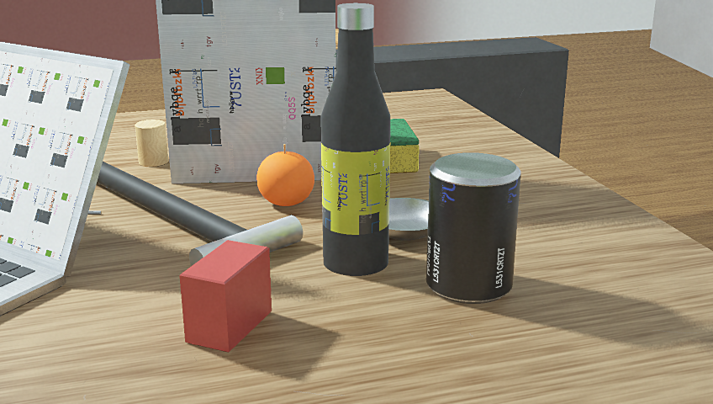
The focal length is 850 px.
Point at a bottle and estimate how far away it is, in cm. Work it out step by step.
Position in the image: (356, 153)
Opposite edges: (321, 139), (389, 139)
Apparent span = 389 − 321 = 68 px
Actual span ≈ 5.8 cm
Depth = focal length × actual span ÷ apparent span = 850 × 5.8 ÷ 68 = 72.5 cm
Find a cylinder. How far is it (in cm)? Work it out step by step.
Position in the image: (151, 143)
Opposite edges: (149, 119), (153, 165)
Apparent span = √((153 − 149)² + (165 − 119)²) = 46 px
Actual span ≈ 5.6 cm
Depth = focal length × actual span ÷ apparent span = 850 × 5.6 ÷ 46 = 103.5 cm
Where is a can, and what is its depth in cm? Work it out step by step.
Position in the image: (472, 226)
Opposite edges: (467, 303), (476, 153)
Apparent span = √((476 − 467)² + (303 − 153)²) = 150 px
Actual span ≈ 12.5 cm
Depth = focal length × actual span ÷ apparent span = 850 × 12.5 ÷ 150 = 70.8 cm
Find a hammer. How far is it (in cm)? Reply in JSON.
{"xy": [198, 216], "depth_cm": 81.9}
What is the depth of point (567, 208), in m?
0.902
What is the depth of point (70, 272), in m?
0.735
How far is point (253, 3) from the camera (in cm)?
90.4
